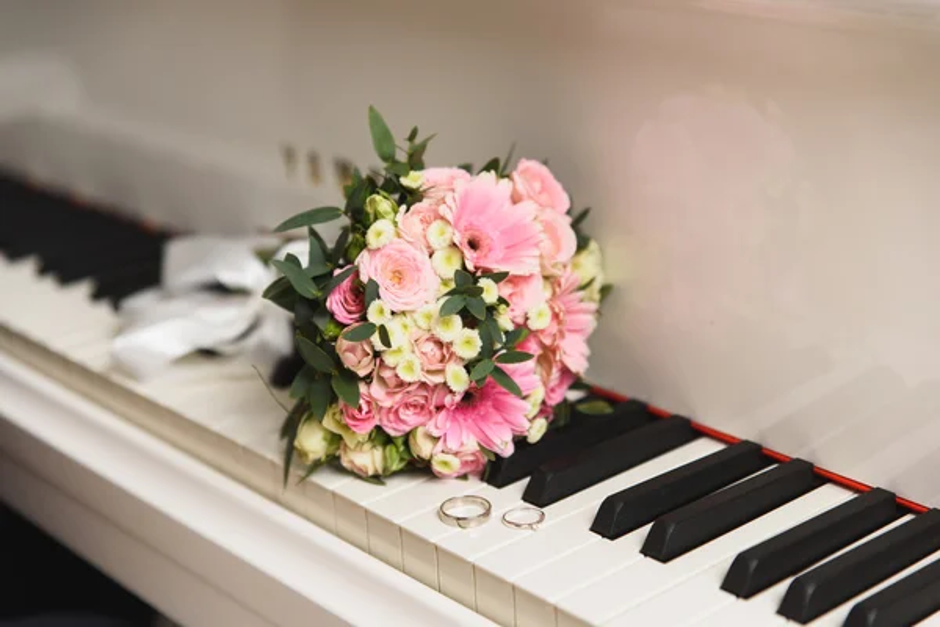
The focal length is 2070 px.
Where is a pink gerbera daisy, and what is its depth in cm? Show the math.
Position in the image: (488, 414)
Endpoints: (441, 444), (538, 383)
Apparent span = sqrt((538 - 441)^2 + (444 - 383)^2) = 115 px
Physical span: about 4.8 cm
Depth = focal length * physical span / apparent span = 2070 * 4.8 / 115 = 86.4 cm
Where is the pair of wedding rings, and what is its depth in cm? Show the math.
Position in the image: (483, 511)
Endpoints: (437, 510), (544, 519)
Apparent span = sqrt((544 - 437)^2 + (519 - 510)^2) = 107 px
Physical span: about 4.3 cm
Depth = focal length * physical span / apparent span = 2070 * 4.3 / 107 = 83.2 cm
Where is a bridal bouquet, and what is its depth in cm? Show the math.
Position in the image: (437, 315)
Endpoints: (287, 475), (547, 168)
Apparent span = sqrt((547 - 287)^2 + (475 - 168)^2) = 402 px
Physical span: about 16.7 cm
Depth = focal length * physical span / apparent span = 2070 * 16.7 / 402 = 86.0 cm
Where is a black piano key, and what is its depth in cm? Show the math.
Position in the image: (605, 460)
Endpoints: (522, 496), (691, 425)
Apparent span = sqrt((691 - 522)^2 + (496 - 425)^2) = 183 px
Physical span: about 7.7 cm
Depth = focal length * physical span / apparent span = 2070 * 7.7 / 183 = 87.1 cm
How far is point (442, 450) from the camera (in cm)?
86.0
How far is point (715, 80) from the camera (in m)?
0.85
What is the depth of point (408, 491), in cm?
86.9
